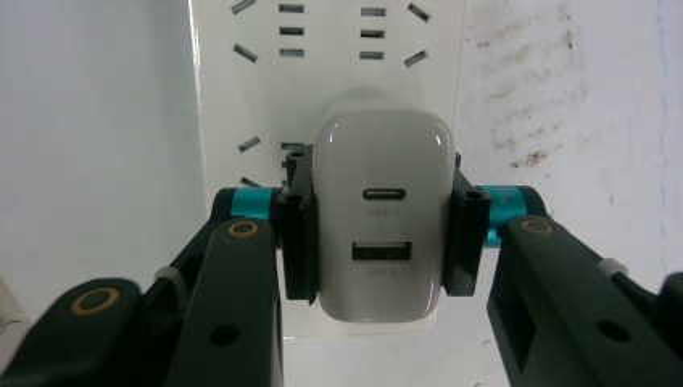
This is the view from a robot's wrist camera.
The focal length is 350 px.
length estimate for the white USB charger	5.5 cm
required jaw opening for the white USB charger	3.1 cm
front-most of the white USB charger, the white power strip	the white USB charger
